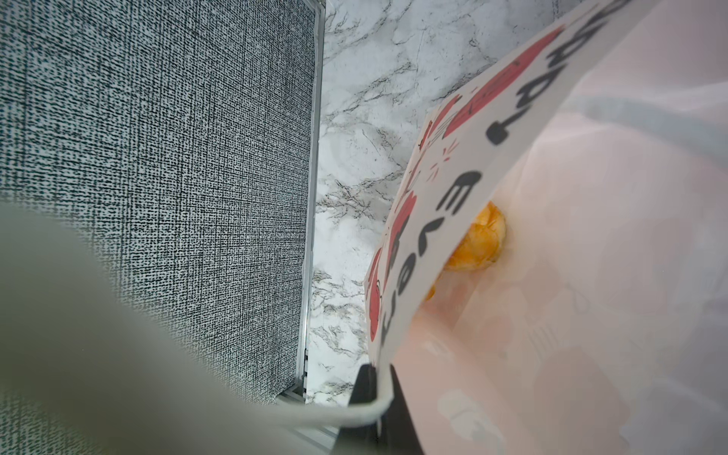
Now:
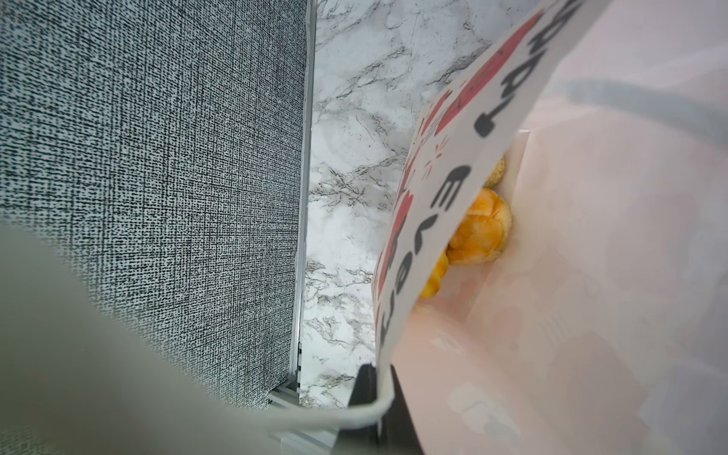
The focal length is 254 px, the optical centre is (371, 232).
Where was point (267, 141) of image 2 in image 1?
[275, 153]
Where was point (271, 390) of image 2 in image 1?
[278, 395]
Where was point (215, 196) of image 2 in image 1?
[225, 209]
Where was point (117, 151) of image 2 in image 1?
[134, 171]
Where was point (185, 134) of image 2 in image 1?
[198, 151]
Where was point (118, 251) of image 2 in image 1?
[135, 266]
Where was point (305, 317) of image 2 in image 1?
[311, 325]
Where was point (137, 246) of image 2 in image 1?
[152, 260]
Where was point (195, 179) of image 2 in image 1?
[206, 194]
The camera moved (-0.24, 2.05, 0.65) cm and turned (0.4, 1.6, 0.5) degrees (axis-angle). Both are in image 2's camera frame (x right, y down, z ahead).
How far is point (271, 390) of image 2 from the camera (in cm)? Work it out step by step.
Same point in image 1: (278, 395)
Lens distortion: small, but non-square pixels can throw off triangulation
Depth ≈ 46.5 cm
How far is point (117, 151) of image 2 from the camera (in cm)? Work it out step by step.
Same point in image 1: (134, 171)
Lens distortion: small
Without the rotation = (134, 171) rotated by (-0.4, -1.6, -0.5) degrees = (120, 173)
Shift in y = 173 - 151 = 22 px
Pixels from centre = 173 - 232 = -59 px
Depth = (focal length · move down - pixels from centre · move ahead) / shift = (254 · 2.05 - (-59) · 0.65) / 22 = (520.7 - (-38.35)) / 22 = 559.05 / 22 = 25.4 cm
